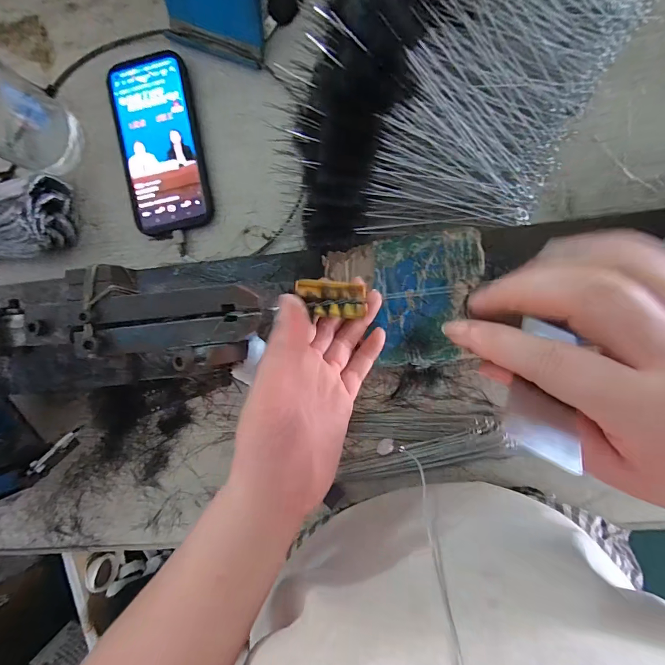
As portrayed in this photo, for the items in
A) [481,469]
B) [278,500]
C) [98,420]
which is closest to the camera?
[278,500]

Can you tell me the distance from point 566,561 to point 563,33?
0.396 metres

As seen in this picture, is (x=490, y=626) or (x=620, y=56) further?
(x=620, y=56)

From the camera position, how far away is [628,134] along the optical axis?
1.053 feet

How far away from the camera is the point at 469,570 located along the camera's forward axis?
7.36 inches

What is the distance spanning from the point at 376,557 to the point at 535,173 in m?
0.337

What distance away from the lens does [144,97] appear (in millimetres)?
345

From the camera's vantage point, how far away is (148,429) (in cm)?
37.3

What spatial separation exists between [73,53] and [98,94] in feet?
0.170

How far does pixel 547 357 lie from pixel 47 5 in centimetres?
54.2

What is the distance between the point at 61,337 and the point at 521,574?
0.943 ft

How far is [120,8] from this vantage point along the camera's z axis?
0.353 metres

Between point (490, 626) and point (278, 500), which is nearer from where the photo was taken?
point (490, 626)

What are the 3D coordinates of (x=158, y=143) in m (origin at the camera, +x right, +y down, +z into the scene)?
(-0.169, -0.183, 0.347)

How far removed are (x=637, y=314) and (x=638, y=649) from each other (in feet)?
0.434

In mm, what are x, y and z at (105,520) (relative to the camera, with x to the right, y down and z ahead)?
(-242, 202, 382)

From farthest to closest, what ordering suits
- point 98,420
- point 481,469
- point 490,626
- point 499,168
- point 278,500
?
point 98,420
point 481,469
point 499,168
point 278,500
point 490,626

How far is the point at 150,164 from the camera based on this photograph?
0.348 meters

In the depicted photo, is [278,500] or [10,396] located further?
[10,396]

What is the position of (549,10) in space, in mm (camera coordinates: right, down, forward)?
(178, -265, 294)

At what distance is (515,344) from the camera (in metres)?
0.145

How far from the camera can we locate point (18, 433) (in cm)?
31.7

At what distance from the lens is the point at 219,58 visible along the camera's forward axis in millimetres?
341
